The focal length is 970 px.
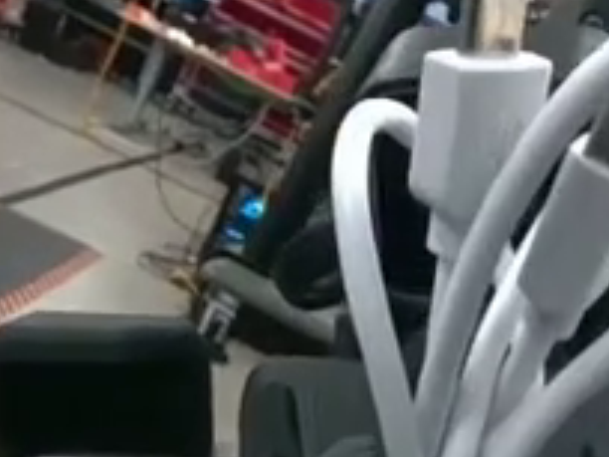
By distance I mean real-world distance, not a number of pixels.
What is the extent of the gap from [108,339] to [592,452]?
0.115 meters

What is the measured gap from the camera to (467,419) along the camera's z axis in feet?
0.348

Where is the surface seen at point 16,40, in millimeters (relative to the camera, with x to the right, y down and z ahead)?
(-1585, -1032, 5653)

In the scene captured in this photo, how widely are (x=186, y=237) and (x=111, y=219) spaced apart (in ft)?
1.388

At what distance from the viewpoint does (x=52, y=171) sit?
15.928 feet

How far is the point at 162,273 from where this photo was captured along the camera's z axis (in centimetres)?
412.0

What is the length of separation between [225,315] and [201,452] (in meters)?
0.778

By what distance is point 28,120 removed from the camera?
5.449 metres

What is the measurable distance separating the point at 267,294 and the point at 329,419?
2.593 ft

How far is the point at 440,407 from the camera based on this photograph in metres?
0.108

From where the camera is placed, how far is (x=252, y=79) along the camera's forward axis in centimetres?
525.0

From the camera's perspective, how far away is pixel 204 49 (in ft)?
17.470

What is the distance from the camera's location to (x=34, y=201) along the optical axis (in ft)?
14.131

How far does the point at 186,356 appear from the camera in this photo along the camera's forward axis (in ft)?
0.625

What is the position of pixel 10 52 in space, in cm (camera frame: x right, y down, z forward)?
(-163.1, -97.4, 569.7)

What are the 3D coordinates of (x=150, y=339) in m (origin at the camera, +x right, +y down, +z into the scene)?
(-0.029, 0.022, 0.190)
